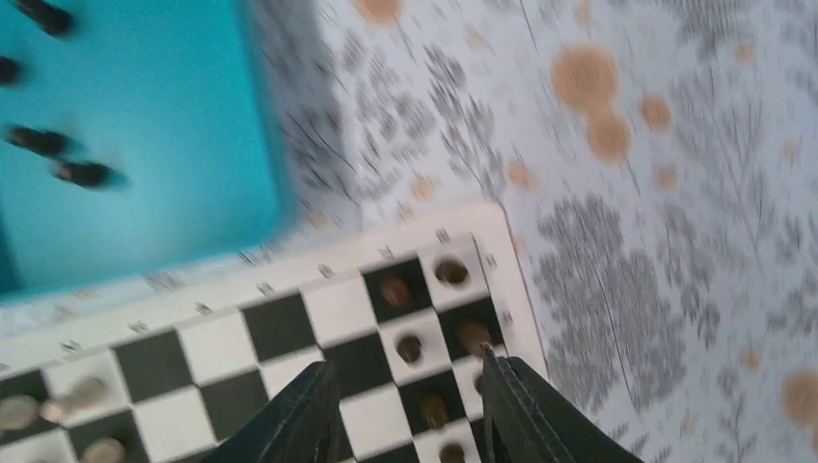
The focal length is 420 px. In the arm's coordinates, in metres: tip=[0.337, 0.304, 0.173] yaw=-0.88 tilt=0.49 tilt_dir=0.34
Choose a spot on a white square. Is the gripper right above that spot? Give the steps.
White square: at (373, 415)
Going straight down, the gripper lands at: (375, 296)
Offset right in the picture ≈ -0.002 m
Offset up in the picture ≈ -0.074 m
Picture right, in the arm's axes = (cos(yaw), sin(yaw)) = (cos(-0.88), sin(-0.88)) = (0.637, -0.771)
Picture up, in the arm's axes = (-sin(yaw), cos(yaw)) = (0.771, 0.637)
Move = offset right × picture right + offset up × picture up = -0.002 × (0.637, -0.771) + (-0.074) × (0.771, 0.637) = (-0.058, -0.046) m
New position = tip + move = (0.337, 0.304) + (-0.058, -0.046) = (0.279, 0.258) m
Length of the move = √((-0.058)² + (-0.046)²) = 0.074 m
Lined up (within 0.02 m)? 0.074 ≥ 0.02, so no
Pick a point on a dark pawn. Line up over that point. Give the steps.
Dark pawn: at (55, 19)
Going straight down, the gripper lands at: (375, 296)
Offset right in the picture ≈ -0.171 m
Offset up in the picture ≈ 0.156 m
Picture right, in the arm's axes = (cos(yaw), sin(yaw)) = (cos(-0.88), sin(-0.88)) = (0.637, -0.771)
Picture up, in the arm's axes = (-sin(yaw), cos(yaw)) = (0.771, 0.637)
Move = offset right × picture right + offset up × picture up = -0.171 × (0.637, -0.771) + 0.156 × (0.771, 0.637) = (0.011, 0.231) m
New position = tip + move = (0.337, 0.304) + (0.011, 0.231) = (0.348, 0.535) m
Length of the move = √(0.011² + 0.231²) = 0.231 m
Lined up before moving (within 0.02 m)? 0.231 ≥ 0.02, so no
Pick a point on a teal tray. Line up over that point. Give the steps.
Teal tray: at (146, 86)
Going straight down, the gripper lands at: (375, 296)
Offset right in the picture ≈ -0.129 m
Offset up in the picture ≈ 0.123 m
Picture right, in the arm's axes = (cos(yaw), sin(yaw)) = (cos(-0.88), sin(-0.88)) = (0.637, -0.771)
Picture up, in the arm's axes = (-sin(yaw), cos(yaw)) = (0.771, 0.637)
Move = offset right × picture right + offset up × picture up = -0.129 × (0.637, -0.771) + 0.123 × (0.771, 0.637) = (0.013, 0.178) m
New position = tip + move = (0.337, 0.304) + (0.013, 0.178) = (0.350, 0.482) m
Length of the move = √(0.013² + 0.178²) = 0.178 m
Lined up before moving (within 0.02 m)? 0.178 ≥ 0.02, so no
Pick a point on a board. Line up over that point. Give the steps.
Board: at (194, 352)
Going straight down, the gripper lands at: (375, 296)
Offset right in the picture ≈ -0.106 m
Offset up in the picture ≈ -0.031 m
Picture right, in the arm's axes = (cos(yaw), sin(yaw)) = (cos(-0.88), sin(-0.88)) = (0.637, -0.771)
Picture up, in the arm's axes = (-sin(yaw), cos(yaw)) = (0.771, 0.637)
Move = offset right × picture right + offset up × picture up = -0.106 × (0.637, -0.771) + (-0.031) × (0.771, 0.637) = (-0.091, 0.062) m
New position = tip + move = (0.337, 0.304) + (-0.091, 0.062) = (0.246, 0.366) m
Length of the move = √((-0.091)² + 0.062²) = 0.110 m
Lined up before moving (within 0.02 m)? 0.110 ≥ 0.02, so no
